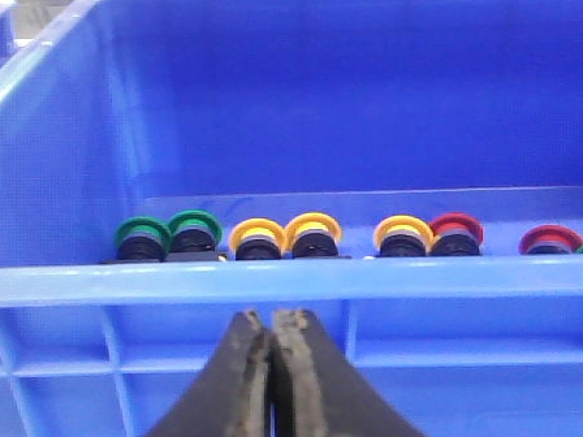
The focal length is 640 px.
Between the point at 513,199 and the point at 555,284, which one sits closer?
the point at 555,284

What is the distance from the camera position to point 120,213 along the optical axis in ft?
1.45

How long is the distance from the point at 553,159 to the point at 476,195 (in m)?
0.06

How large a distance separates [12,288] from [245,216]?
0.32m

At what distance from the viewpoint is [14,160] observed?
27.5 centimetres

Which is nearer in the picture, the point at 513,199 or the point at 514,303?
the point at 514,303

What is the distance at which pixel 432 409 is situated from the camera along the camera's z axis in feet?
0.65

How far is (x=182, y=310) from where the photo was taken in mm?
169

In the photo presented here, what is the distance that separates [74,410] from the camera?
0.19 metres

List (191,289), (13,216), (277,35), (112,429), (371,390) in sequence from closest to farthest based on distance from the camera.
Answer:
1. (371,390)
2. (191,289)
3. (112,429)
4. (13,216)
5. (277,35)

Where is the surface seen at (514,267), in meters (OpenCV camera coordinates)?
(0.058, 0.013, 0.169)

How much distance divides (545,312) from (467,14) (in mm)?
312

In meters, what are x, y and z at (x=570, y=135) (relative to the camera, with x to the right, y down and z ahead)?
(0.210, -0.062, 0.490)

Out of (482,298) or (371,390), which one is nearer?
(371,390)

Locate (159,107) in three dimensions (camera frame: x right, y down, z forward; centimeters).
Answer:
(-9.6, -8.1, 45.9)

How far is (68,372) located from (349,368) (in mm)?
110

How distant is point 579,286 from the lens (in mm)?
164

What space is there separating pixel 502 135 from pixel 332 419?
17.60 inches

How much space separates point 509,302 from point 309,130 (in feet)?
1.05

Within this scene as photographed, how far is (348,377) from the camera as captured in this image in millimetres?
91

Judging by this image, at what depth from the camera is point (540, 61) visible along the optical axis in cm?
45.8

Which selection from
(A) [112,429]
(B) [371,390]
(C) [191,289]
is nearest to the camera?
(B) [371,390]

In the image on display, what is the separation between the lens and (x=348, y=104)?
0.47 metres
